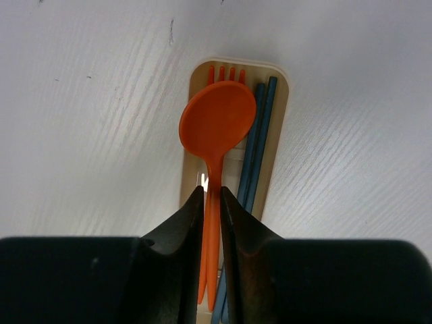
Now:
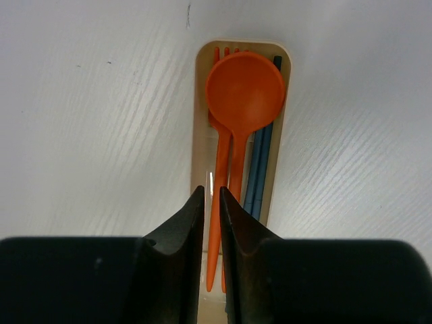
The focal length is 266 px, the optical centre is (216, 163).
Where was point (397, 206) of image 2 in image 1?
[383, 222]
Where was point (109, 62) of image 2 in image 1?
[89, 76]
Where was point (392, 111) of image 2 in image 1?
[379, 131]
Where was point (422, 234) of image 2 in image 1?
hidden
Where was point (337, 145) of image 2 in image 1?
[324, 163]
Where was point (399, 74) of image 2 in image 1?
[386, 95]
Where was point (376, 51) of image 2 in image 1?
[364, 72]
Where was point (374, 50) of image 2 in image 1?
[362, 70]
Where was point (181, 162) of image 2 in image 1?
[166, 178]
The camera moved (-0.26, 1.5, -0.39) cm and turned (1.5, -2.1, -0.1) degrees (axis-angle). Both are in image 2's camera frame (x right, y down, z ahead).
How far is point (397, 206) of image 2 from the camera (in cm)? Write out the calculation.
Match in image 1: (383, 222)
Lens distortion: small
With the camera's turn undone = (383, 222) rotated by (-1.5, 2.1, 0.1) degrees = (398, 231)
Shift in y = 231 - 206 = 25 px
Pixels from centre = 231 - 163 = 68 px
Depth = (focal length * move down - pixels from centre * move ahead) / shift = (266 * 1.5 - 68 * (-0.39)) / 25 = (399 - (-26.52)) / 25 = 425.52 / 25 = 17.0 cm
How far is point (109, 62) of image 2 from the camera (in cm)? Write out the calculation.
Match in image 1: (89, 76)
Lens distortion: small
With the camera's turn undone = (89, 76) rotated by (-1.5, 2.1, 0.1) degrees = (102, 85)
Shift in y = 85 - 62 = 23 px
Pixels from centre = 85 - 163 = -78 px
Depth = (focal length * move down - pixels from centre * move ahead) / shift = (266 * 1.5 - (-78) * (-0.39)) / 23 = (399 - 30.42) / 23 = 368.58 / 23 = 16.0 cm
